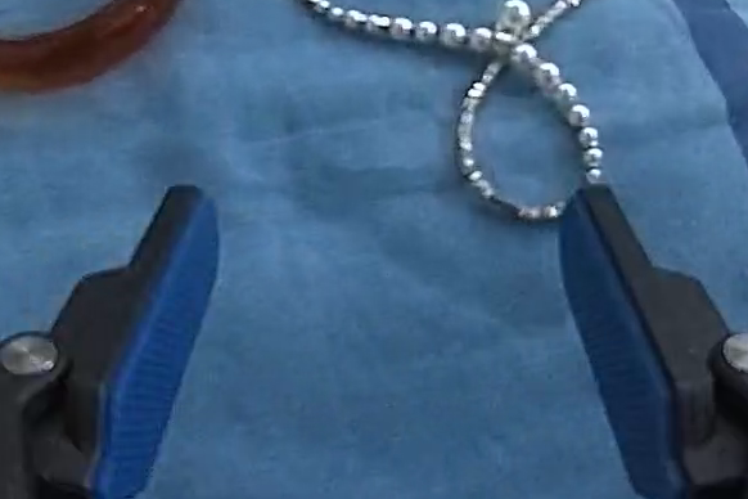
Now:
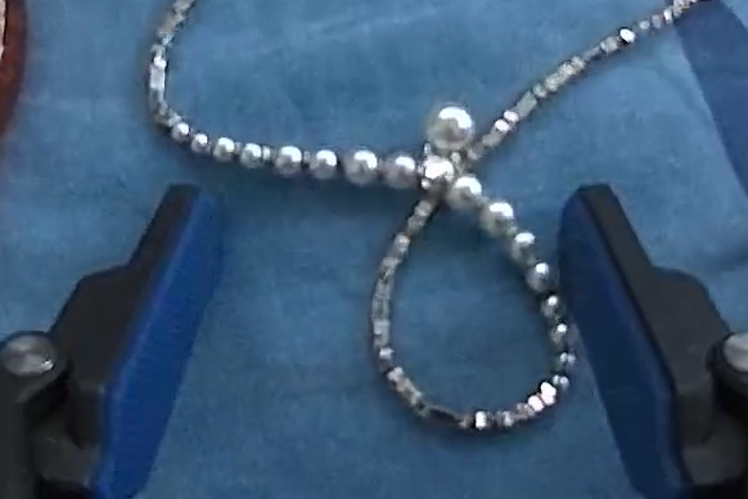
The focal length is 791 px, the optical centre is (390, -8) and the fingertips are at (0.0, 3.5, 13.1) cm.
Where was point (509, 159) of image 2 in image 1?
[549, 40]
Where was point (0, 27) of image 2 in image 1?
out of view
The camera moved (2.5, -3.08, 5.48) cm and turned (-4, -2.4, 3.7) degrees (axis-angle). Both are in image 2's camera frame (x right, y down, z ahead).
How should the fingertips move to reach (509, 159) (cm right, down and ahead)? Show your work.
Same point in image 1: (549, 40)
Lens distortion: small
Corrected for the turn = (549, 40) rotated by (4, 2.4, -3.7) degrees = (585, -27)
Parallax in y = -27 - 159 = -186 px
Pixels from centre = -27 - (-8) = -19 px
Depth = (focal length * move down - pixels from centre * move ahead) / parallax = (791 * (-3.08) - (-19) * 5.48) / (-186) = (-2436.28 - (-104.12)) / (-186) = -2332.16 / (-186) = 12.5 cm
Right of the camera = (x - centre x) * depth / focal length = (509 - 390) * 12.5 / 791 = 1.9 cm
Down from the camera = (y - centre y) * depth / focal length = (159 - (-8)) * 12.5 / 791 = 2.6 cm
From the fingertips = (right, down, depth) - fingertips = (1.9, 2.6, 12.5) - (0.0, 3.5, 13.1) = (1.9, -0.9, -0.6) cm
Between the fingers? yes
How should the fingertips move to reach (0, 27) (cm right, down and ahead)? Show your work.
Same point in image 1: out of view, so can't triangulate
Estimated depth ≈ 12.3 cm
Right of the camera ≈ -6.6 cm
Down from the camera ≈ 0.6 cm
From the fingertips = (right, down, depth) - fingertips = (-6.6, 0.6, 12.3) - (0.0, 3.5, 13.1) = (-6.6, -2.9, -0.8) cm
Between the fingers? no
